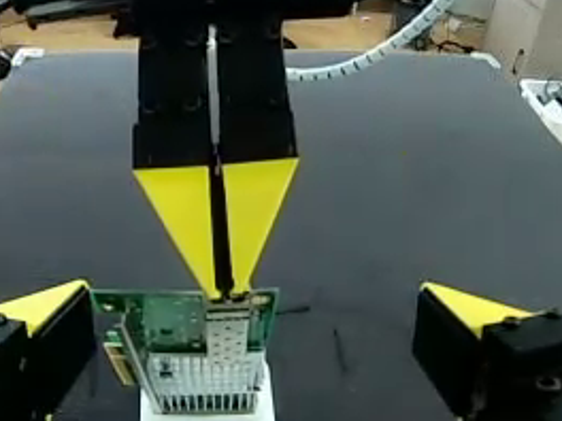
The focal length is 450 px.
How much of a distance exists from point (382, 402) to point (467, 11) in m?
2.570

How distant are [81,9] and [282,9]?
6.9cm

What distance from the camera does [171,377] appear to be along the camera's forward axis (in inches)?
7.56

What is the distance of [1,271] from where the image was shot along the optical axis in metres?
0.301

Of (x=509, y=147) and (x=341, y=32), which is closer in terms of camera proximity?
(x=509, y=147)

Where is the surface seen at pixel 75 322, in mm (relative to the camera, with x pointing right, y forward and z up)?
(-47, 95, -28)

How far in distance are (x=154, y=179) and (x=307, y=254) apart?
0.761ft

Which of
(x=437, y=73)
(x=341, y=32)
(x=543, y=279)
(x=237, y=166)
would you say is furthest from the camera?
(x=341, y=32)

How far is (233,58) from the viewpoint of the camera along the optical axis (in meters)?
0.135

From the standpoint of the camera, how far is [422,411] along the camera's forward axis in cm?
26.9

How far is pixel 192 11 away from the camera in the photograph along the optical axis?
13.5cm

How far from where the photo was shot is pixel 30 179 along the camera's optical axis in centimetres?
36.9

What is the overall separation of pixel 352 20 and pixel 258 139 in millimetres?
2518

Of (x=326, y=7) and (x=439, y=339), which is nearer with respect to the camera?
(x=439, y=339)

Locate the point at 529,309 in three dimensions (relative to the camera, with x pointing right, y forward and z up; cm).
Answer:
(20.3, 32.5, -9.0)

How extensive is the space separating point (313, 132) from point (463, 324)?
0.377m

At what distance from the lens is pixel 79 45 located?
1.999 m

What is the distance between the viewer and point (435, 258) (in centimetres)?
35.7

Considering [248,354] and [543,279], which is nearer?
[248,354]

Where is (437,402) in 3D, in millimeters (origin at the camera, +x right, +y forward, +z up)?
(106, 273, -135)

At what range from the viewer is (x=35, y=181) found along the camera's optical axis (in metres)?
0.368

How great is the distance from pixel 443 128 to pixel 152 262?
0.341 metres

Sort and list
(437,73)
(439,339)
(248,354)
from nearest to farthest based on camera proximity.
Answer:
(439,339)
(248,354)
(437,73)
